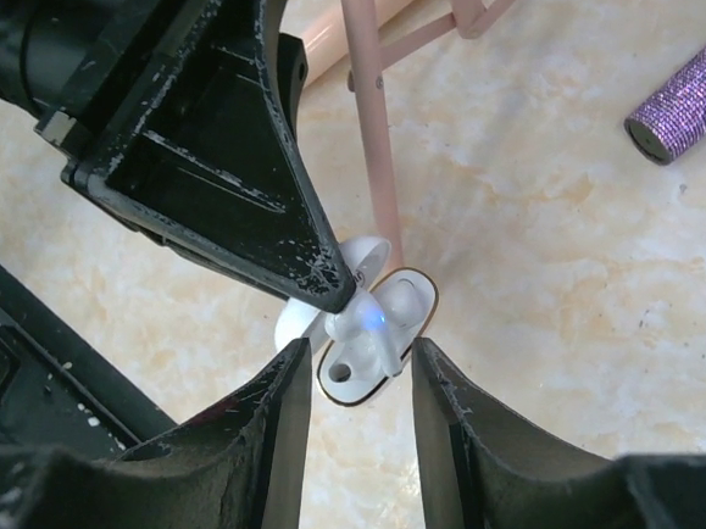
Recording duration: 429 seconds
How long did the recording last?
429 seconds
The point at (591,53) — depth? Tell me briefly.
Maybe 34cm.
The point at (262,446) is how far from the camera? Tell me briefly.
Looks like 8cm.
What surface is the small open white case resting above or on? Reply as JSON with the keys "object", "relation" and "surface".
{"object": "small open white case", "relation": "on", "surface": "beige marbled surface"}
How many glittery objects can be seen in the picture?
Just one
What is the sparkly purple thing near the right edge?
It is a cylinder-shaped object with a glittery purple covering and a dark end.
